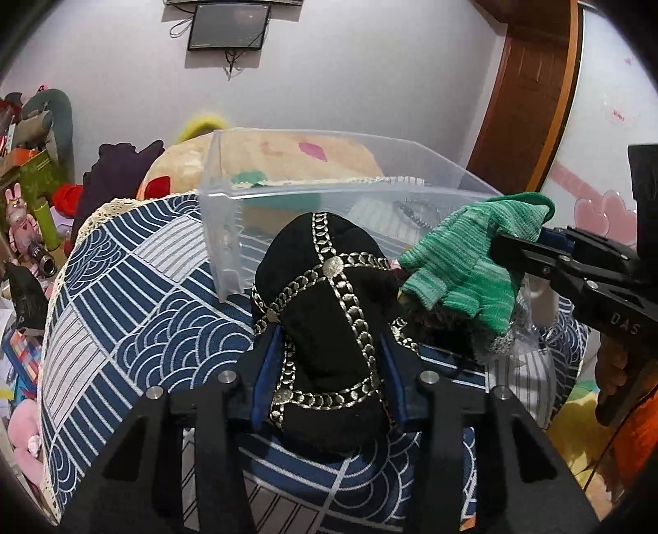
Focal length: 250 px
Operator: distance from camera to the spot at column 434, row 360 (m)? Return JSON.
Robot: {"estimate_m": 0.140}
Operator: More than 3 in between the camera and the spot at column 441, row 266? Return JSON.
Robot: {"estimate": true}
